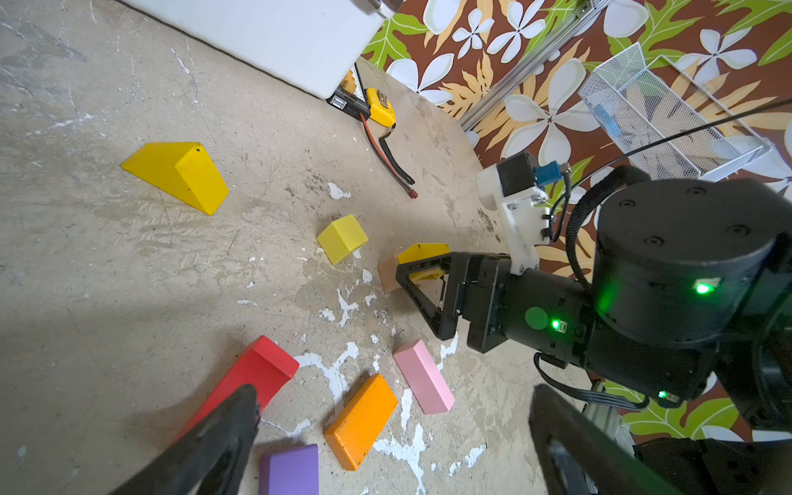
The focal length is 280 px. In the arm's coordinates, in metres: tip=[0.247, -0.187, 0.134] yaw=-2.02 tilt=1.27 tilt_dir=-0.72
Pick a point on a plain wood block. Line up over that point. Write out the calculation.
Plain wood block: pixel (388, 276)
Going straight down, the gripper lands at: (253, 446)
Gap right in the picture: about 0.087 m
Gap up in the picture: about 0.141 m
Picture right, in the arm's axes = (cos(yaw), sin(yaw)) = (cos(-2.02), sin(-2.02)) = (-0.434, -0.901)
Picture up, in the arm's axes = (-sin(yaw), cos(yaw)) = (0.901, -0.434)
Move = gap right * picture right + gap up * picture up = 0.087 * (-0.434, -0.901) + 0.141 * (0.901, -0.434) = (0.089, -0.140) m
Target = tip + move = (0.247, -0.187) + (0.089, -0.140) = (0.336, -0.327) m
Length of the move = sqrt(0.089^2 + (-0.140)^2) = 0.166 m
Already lined up (within 0.02 m)? 0.166 >= 0.02, so no
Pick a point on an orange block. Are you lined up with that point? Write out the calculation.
Orange block: pixel (362, 420)
Going straight down, the gripper lands at: (253, 446)
Gap right in the picture: about 0.069 m
Gap up in the picture: about 0.019 m
Picture right, in the arm's axes = (cos(yaw), sin(yaw)) = (cos(-2.02), sin(-2.02)) = (-0.434, -0.901)
Picture up, in the arm's axes = (-sin(yaw), cos(yaw)) = (0.901, -0.434)
Move = gap right * picture right + gap up * picture up = 0.069 * (-0.434, -0.901) + 0.019 * (0.901, -0.434) = (-0.013, -0.070) m
Target = tip + move = (0.247, -0.187) + (-0.013, -0.070) = (0.234, -0.257) m
Length of the move = sqrt((-0.013)^2 + (-0.070)^2) = 0.071 m
Lined up (within 0.02 m)? 0.071 >= 0.02, so no
